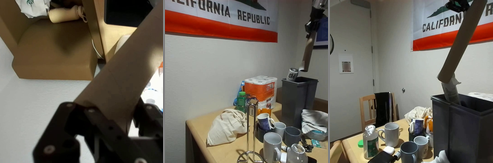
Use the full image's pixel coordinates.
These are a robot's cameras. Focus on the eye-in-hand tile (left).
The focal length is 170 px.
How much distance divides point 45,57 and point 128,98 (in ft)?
3.23

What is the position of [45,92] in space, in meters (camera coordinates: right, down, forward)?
(-0.234, 0.073, 1.115)

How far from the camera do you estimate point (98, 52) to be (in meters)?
1.10

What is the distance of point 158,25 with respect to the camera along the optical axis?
15.7 cm

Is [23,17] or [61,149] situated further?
[23,17]

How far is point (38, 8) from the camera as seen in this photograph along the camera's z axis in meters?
1.09

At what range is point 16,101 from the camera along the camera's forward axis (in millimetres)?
1131

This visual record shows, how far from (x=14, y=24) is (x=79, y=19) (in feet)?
1.39

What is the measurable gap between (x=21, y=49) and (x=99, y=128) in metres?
1.16

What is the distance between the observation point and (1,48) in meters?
1.20

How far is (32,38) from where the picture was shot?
3.889 feet

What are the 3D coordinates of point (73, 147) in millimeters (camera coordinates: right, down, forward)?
(-4, 35, 89)

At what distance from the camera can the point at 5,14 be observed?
107.2cm

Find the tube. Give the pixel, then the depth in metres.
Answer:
(133, 59), 0.142 metres

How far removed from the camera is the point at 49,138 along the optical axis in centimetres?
9.4

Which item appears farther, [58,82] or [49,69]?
[58,82]

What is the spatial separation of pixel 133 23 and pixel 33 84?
89.4 centimetres

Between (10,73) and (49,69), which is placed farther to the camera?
(10,73)
